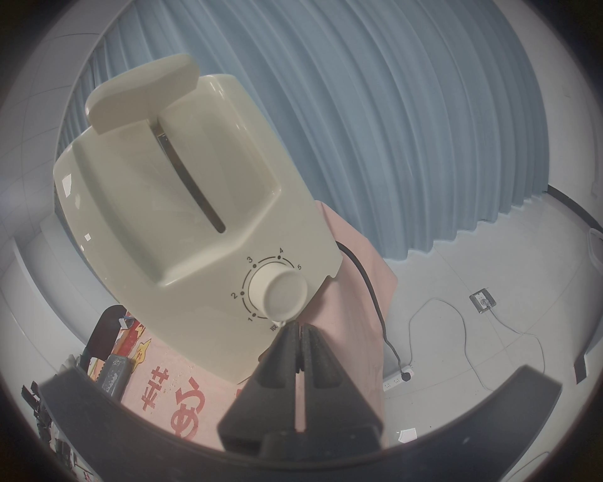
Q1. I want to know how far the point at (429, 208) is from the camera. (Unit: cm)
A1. 78.8cm

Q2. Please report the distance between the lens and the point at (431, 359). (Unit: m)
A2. 0.489m

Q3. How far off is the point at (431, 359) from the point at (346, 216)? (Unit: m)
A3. 0.839m

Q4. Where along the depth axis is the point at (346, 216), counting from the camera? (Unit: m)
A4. 0.903m

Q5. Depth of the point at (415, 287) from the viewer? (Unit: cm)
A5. 81.2cm

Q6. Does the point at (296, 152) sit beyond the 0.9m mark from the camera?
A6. no

